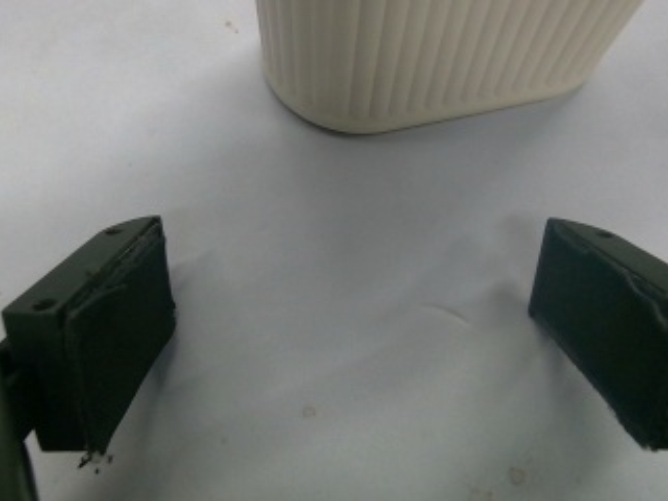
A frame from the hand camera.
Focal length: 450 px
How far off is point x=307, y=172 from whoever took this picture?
5 in.
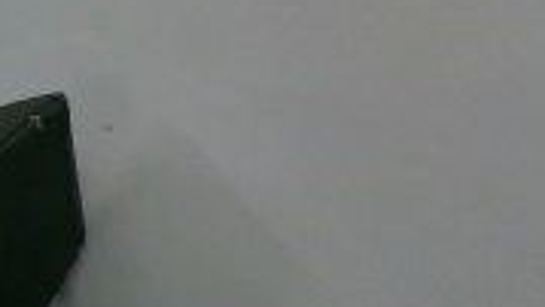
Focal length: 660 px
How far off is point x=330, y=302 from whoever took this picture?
4 in.
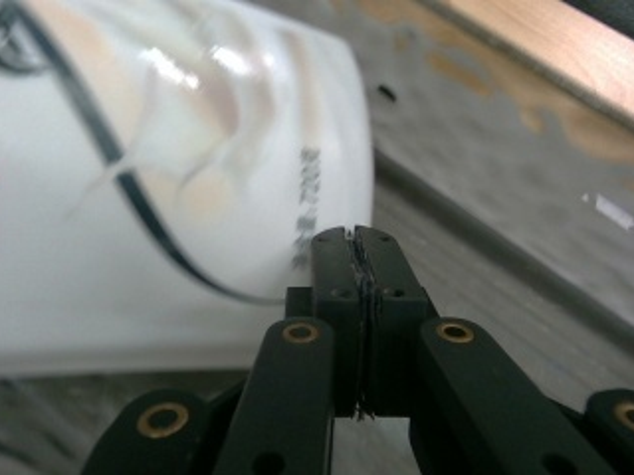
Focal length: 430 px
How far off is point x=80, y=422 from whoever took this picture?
5 in.
